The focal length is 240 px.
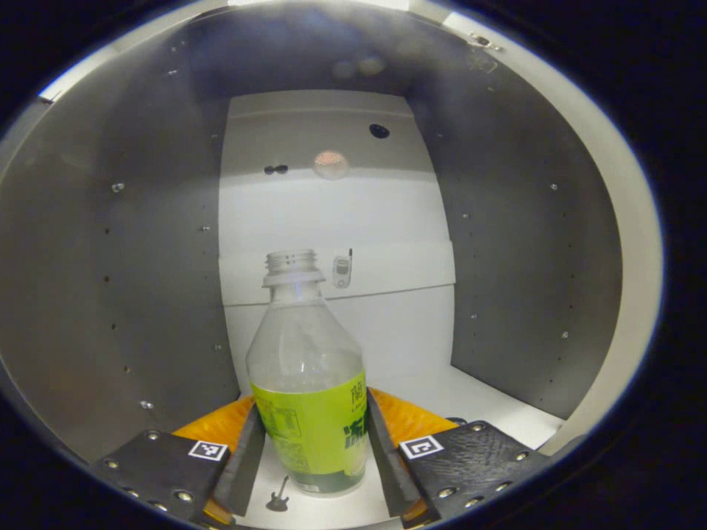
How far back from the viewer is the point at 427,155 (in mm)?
407

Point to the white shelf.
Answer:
(484,402)

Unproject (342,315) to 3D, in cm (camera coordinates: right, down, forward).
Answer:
(-1.4, 8.6, 34.8)

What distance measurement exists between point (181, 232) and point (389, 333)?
334 mm

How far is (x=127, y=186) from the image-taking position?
0.325 feet

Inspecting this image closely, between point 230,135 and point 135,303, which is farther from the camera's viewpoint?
point 230,135

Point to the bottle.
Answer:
(308, 390)

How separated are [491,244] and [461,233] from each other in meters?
0.075

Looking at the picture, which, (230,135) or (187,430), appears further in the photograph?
(230,135)

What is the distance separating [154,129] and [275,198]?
226 millimetres

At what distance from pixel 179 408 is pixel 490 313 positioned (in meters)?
0.398

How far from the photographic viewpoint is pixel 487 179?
0.277 metres

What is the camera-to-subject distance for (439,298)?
1.277 feet

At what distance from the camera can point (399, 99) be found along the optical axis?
0.414 metres

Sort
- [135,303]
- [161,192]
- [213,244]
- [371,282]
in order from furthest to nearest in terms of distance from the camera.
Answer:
[371,282]
[213,244]
[161,192]
[135,303]

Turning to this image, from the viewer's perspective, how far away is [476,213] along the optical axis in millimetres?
319

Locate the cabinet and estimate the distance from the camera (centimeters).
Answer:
(132, 279), 10.9 centimeters

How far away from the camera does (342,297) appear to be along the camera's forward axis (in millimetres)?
349

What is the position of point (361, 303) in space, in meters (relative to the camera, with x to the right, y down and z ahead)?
(0.014, 0.067, 0.356)

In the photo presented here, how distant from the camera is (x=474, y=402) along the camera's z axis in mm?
252
